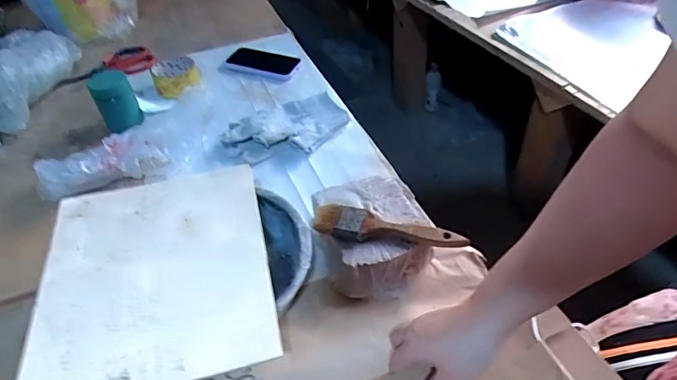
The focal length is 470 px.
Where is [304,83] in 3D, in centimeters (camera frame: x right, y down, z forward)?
(-6.9, -21.6, 95.3)

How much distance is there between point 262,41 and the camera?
3.579 ft

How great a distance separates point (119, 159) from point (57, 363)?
1.213ft

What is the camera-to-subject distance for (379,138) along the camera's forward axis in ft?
6.054

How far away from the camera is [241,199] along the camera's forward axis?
0.594 m

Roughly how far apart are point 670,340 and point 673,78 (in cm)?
55.1

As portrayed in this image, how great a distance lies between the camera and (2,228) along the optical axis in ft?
2.229

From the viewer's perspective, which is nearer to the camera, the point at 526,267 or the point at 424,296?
the point at 526,267

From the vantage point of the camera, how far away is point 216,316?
47.5 centimetres

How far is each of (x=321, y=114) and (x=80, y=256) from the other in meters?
0.437

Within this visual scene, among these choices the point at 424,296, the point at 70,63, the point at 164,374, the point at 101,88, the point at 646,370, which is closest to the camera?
the point at 164,374

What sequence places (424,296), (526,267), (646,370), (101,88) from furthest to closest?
(101,88)
(646,370)
(424,296)
(526,267)

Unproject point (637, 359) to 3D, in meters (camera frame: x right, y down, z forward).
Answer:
(0.432, 0.246, 0.679)

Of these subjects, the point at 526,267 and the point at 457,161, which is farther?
the point at 457,161

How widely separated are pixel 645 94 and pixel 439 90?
1.691 meters

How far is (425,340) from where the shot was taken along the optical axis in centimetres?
41.4

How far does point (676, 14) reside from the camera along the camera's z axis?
0.789 ft

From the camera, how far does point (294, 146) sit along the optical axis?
0.772 meters

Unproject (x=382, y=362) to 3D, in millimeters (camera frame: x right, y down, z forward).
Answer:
(47, 187, 507)

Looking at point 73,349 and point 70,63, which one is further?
point 70,63

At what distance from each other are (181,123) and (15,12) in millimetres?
786

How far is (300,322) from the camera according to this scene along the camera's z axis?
0.534 metres

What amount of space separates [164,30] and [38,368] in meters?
0.994
